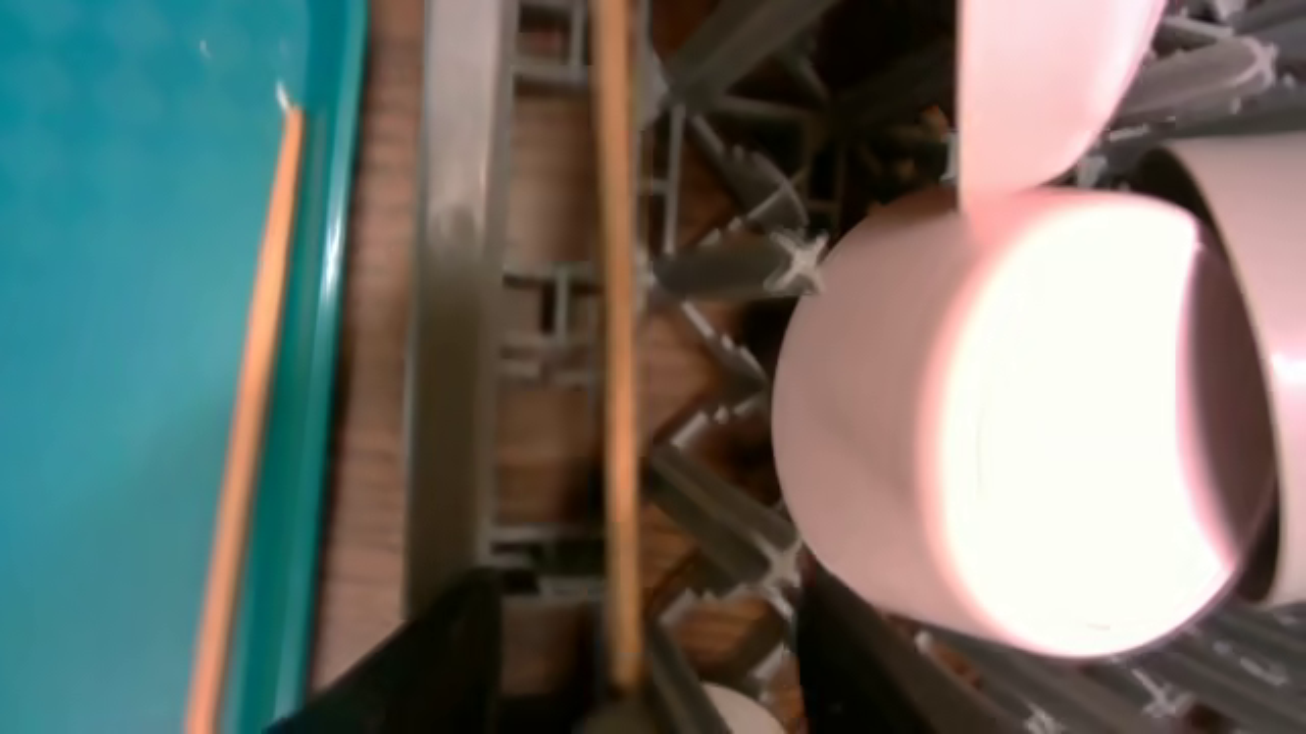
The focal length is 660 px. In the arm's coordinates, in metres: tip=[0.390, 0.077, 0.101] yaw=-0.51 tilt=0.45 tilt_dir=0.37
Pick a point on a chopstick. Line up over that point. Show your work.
Chopstick: at (274, 255)
Spot straight below the gripper: (547, 456)
Error right in the picture ≈ -0.069 m
Error up in the picture ≈ 0.055 m
Picture right, in the arm's axes = (cos(yaw), sin(yaw)) = (cos(-0.51), sin(-0.51)) = (0.873, -0.488)
Picture up, in the arm's axes = (-sin(yaw), cos(yaw)) = (0.488, 0.873)
Move = error right × picture right + error up × picture up = -0.069 × (0.873, -0.488) + 0.055 × (0.488, 0.873) = (-0.033, 0.082) m
Target = tip + move = (0.390, 0.077) + (-0.033, 0.082) = (0.357, 0.159) m
Distance to move = √((-0.033)² + 0.082²) = 0.088 m
Already lined up (within 0.02 m)? 0.088 ≥ 0.02, so no
